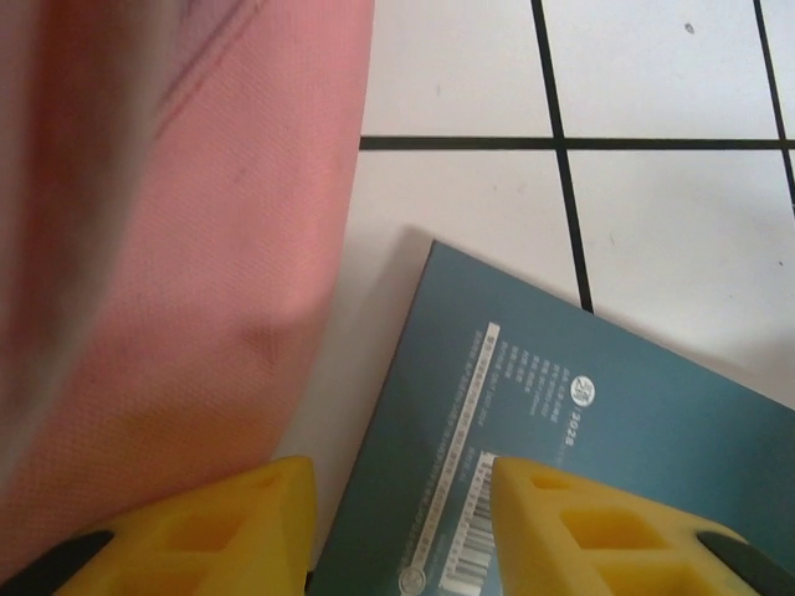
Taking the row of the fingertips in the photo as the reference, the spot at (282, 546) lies below it.
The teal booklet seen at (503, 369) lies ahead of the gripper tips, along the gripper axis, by 3 cm.
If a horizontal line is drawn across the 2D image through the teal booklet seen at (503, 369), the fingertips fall below it.
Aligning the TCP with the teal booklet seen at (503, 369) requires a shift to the right.
